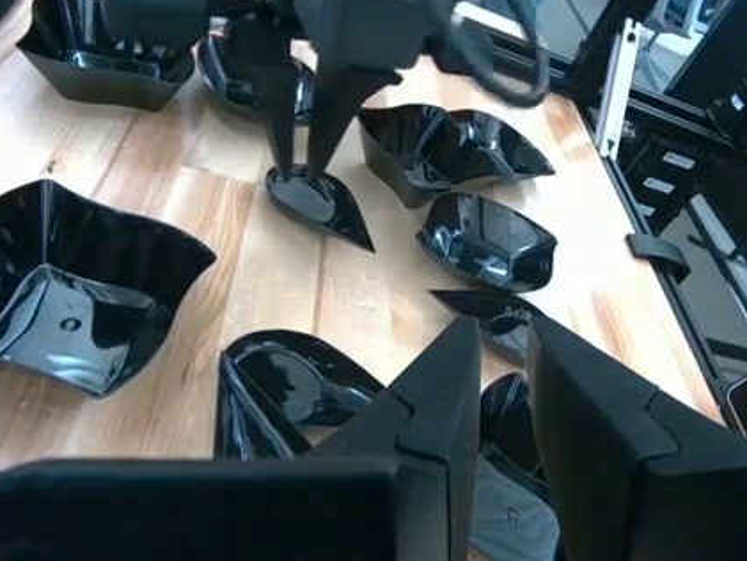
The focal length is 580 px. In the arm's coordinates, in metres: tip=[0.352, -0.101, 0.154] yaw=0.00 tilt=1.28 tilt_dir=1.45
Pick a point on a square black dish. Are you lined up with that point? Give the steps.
Square black dish: at (47, 293)
Going straight down, the gripper lands: below the picture
Offset right in the picture: about -0.147 m
Offset up in the picture: about 0.113 m
Picture right, in the arm's axes = (cos(yaw), sin(yaw)) = (cos(0.00), sin(0.00)) = (1.000, 0.000)
Picture up, in the arm's axes = (-sin(yaw), cos(yaw)) = (0.000, 1.000)
Move = offset right * picture right + offset up * picture up = -0.147 * (1.000, 0.000) + 0.113 * (0.000, 1.000) = (-0.147, 0.113) m
Target = tip + move = (0.352, -0.101) + (-0.147, 0.113) = (0.205, 0.012) m
Length of the move = sqrt((-0.147)^2 + 0.113^2) = 0.185 m
Lined up (within 0.02 m)? 0.185 >= 0.02, so no
